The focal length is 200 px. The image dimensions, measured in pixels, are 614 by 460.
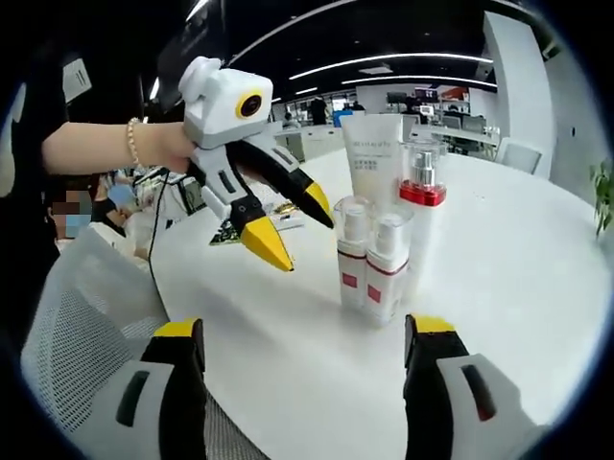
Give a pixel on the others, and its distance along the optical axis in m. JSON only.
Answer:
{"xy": [374, 155], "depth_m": 0.165}

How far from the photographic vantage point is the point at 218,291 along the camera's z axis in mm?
265

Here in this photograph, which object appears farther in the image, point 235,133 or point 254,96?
point 235,133

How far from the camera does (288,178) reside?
19.2 cm

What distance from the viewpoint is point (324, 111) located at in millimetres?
4042

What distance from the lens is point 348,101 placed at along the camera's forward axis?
190.80 inches

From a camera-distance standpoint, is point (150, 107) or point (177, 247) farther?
point (150, 107)

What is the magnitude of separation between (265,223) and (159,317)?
24.8 cm

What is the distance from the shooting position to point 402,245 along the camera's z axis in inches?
5.21

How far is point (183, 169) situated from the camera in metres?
0.188

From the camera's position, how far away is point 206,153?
15.6 cm

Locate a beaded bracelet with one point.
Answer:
(130, 140)

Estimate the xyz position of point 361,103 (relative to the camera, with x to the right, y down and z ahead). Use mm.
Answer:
(1640, -3663, 4865)

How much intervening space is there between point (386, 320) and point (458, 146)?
3.750m

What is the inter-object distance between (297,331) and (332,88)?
6189mm

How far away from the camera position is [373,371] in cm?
14.2

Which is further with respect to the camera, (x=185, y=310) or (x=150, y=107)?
(x=150, y=107)

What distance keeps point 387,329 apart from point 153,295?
1.226ft

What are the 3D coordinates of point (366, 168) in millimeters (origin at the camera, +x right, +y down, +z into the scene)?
(57, -58, 176)
